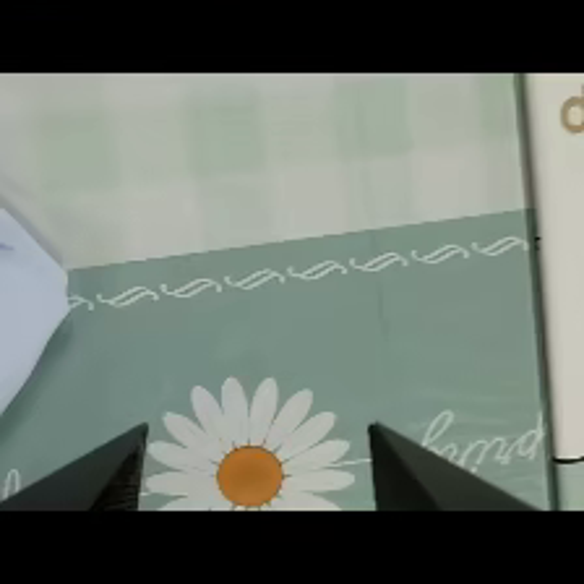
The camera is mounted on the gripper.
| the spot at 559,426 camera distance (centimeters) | 36.4 |
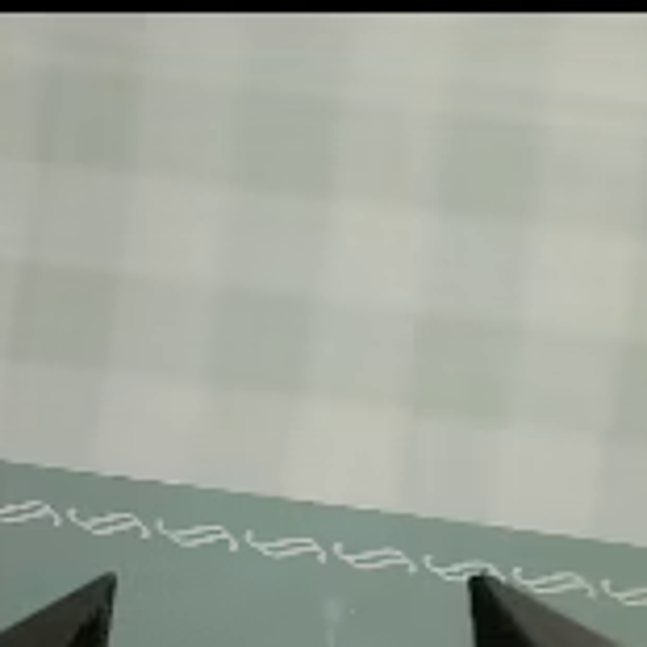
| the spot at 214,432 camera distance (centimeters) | 37.0 |
